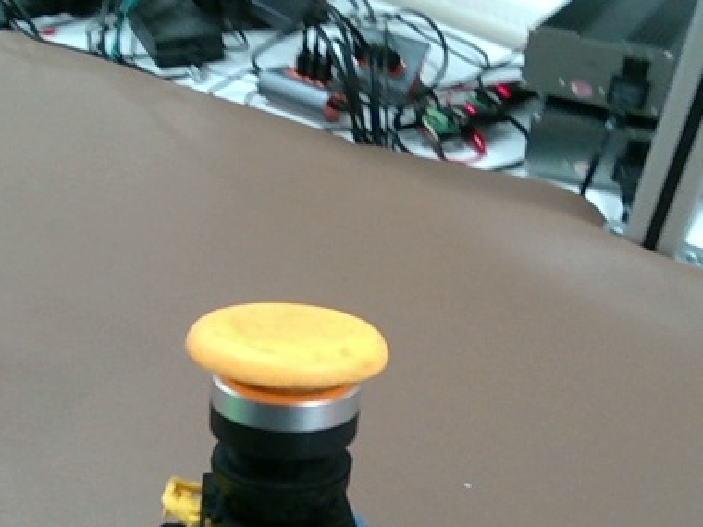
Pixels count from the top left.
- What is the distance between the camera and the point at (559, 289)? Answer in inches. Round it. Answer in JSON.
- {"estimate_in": 20}
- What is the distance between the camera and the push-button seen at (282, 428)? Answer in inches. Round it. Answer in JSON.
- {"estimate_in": 5}
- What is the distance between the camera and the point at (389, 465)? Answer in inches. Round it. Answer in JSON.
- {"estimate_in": 15}
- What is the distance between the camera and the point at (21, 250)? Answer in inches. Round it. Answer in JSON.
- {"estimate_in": 21}
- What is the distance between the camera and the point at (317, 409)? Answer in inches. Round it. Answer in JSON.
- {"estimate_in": 5}
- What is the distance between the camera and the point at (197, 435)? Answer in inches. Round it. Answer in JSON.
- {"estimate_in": 15}
